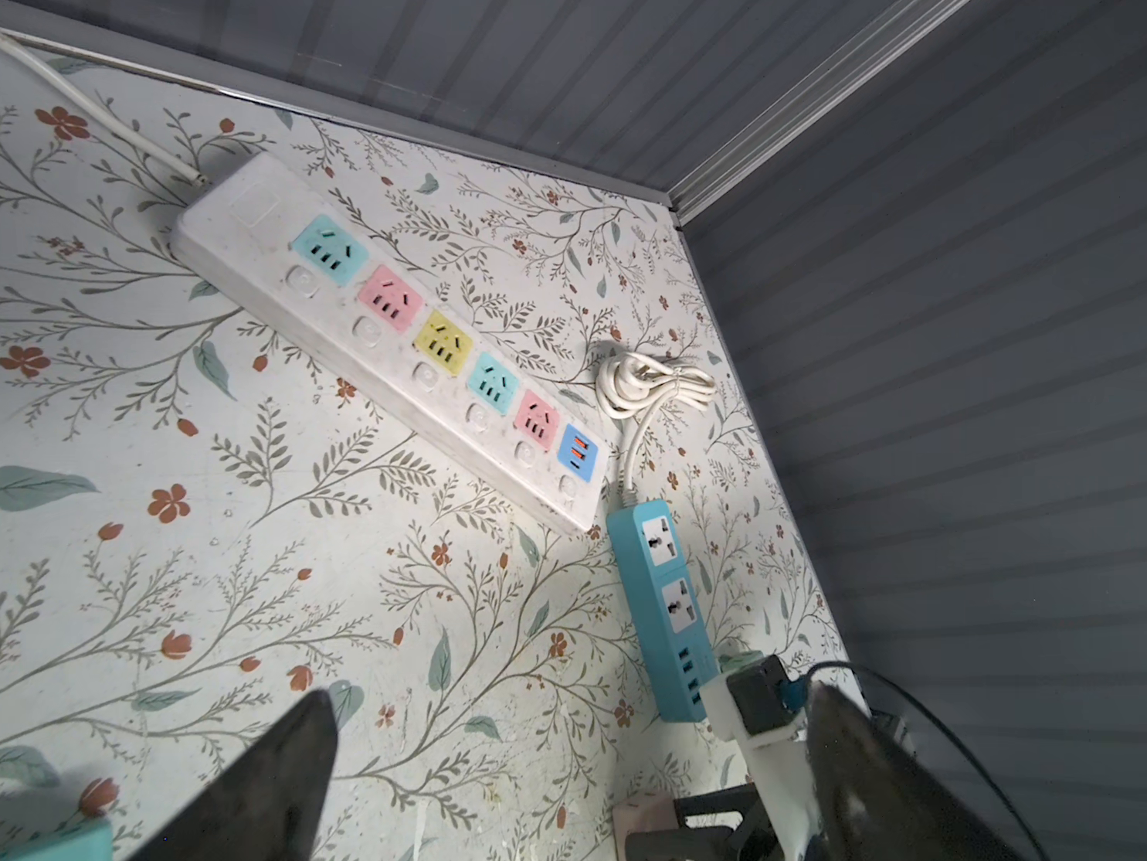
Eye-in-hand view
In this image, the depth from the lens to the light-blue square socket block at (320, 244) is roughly 31.0 cm.
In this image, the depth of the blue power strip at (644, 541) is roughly 41.7 cm.
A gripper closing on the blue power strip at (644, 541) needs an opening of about 5.5 cm.
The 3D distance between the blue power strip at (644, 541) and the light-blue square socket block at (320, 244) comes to 30.1 cm.
